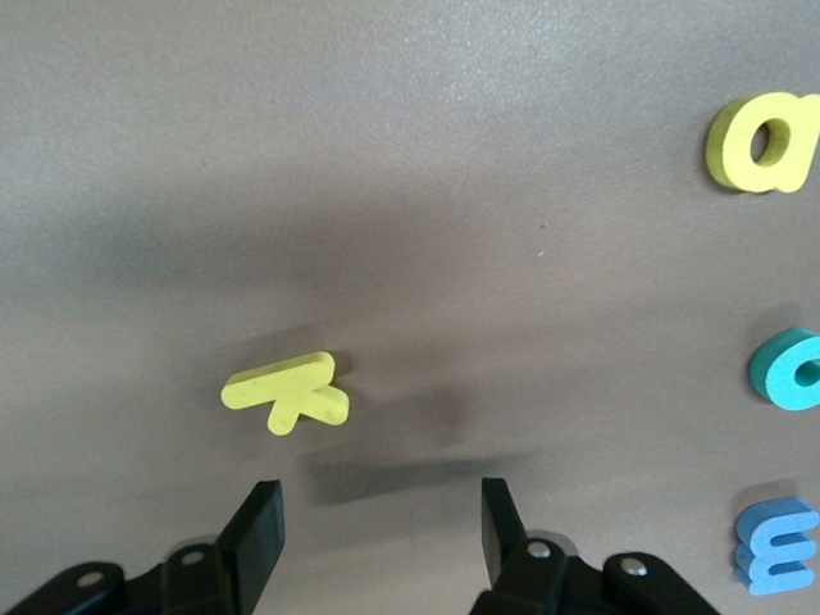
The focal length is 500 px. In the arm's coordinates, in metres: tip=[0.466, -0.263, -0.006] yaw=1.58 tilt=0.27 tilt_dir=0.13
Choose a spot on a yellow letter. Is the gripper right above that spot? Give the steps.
Yellow letter: at (789, 115)
Going straight down, the gripper lands at: (383, 493)
Error right in the image ≈ 0.109 m
Error up in the image ≈ 0.117 m
Image right, in the arm's axes = (cos(yaw), sin(yaw)) = (cos(1.58), sin(1.58)) = (-0.009, 1.000)
Image up, in the arm's axes = (-sin(yaw), cos(yaw)) = (-1.000, -0.009)
Move = error right × image right + error up × image up = 0.109 × (-0.009, 1.000) + 0.117 × (-1.000, -0.009) = (-0.118, 0.108) m
Goal = tip + move = (0.466, -0.263) + (-0.118, 0.108) = (0.348, -0.155) m
Length of the move = √((-0.118)² + 0.108²) = 0.160 m
Lined up (within 0.02 m)? 0.160 ≥ 0.02, so no
